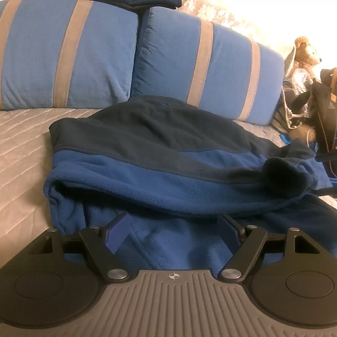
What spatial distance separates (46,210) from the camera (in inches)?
8.91

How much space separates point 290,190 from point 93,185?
292 mm

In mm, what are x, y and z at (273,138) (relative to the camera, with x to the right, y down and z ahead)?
(380, -111, 623)

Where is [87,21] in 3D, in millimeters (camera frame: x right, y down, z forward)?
(-195, -351, 331)

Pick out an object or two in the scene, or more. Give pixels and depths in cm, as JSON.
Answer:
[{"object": "quilted bed", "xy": [12, 160], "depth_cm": 26.6}, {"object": "fleece jacket", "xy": [165, 166], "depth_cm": 33.0}]

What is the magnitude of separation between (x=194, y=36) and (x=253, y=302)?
0.56m

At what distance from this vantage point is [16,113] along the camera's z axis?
14.05 inches

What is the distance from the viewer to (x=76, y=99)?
416 mm

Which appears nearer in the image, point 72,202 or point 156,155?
point 72,202

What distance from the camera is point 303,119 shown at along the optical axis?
0.61m

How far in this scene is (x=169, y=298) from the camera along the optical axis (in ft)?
0.16

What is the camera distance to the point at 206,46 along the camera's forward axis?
1.501 ft

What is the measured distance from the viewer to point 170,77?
0.47 m

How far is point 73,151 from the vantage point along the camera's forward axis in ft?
0.93

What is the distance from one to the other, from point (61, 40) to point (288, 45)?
34.95 inches

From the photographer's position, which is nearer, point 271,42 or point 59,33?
point 59,33

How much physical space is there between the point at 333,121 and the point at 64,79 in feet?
3.00

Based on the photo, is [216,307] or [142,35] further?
[142,35]
